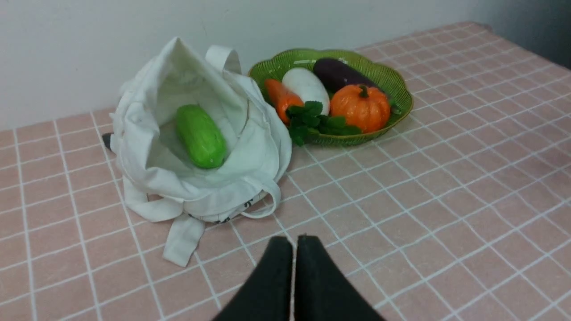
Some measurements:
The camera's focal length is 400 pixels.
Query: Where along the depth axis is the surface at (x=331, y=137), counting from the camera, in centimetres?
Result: Roughly 51.7 centimetres
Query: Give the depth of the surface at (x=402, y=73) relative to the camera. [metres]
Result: Roughly 0.748 metres
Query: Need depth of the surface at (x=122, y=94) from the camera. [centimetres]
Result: Roughly 45.0 centimetres
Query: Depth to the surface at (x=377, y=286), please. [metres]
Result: Roughly 0.388 metres
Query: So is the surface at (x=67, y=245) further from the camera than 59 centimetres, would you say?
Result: No
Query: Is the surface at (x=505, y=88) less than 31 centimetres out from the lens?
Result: No
